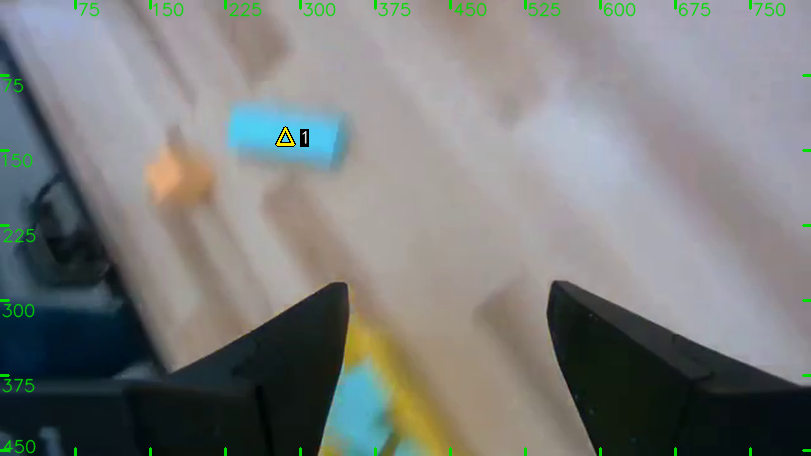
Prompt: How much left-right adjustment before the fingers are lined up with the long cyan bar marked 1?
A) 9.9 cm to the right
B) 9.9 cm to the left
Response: B

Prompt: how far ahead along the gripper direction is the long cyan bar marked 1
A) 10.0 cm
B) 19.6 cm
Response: B

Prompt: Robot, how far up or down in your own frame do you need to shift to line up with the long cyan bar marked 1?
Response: 1.7 cm up.

